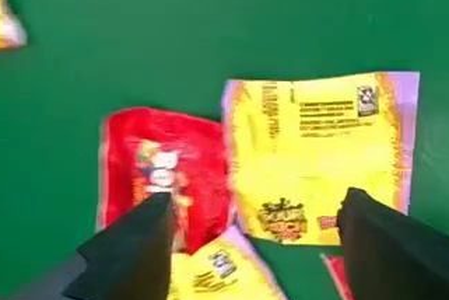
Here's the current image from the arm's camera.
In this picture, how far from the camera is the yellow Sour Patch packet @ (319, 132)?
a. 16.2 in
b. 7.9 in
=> b
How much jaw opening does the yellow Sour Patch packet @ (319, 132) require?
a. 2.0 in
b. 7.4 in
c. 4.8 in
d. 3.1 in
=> d
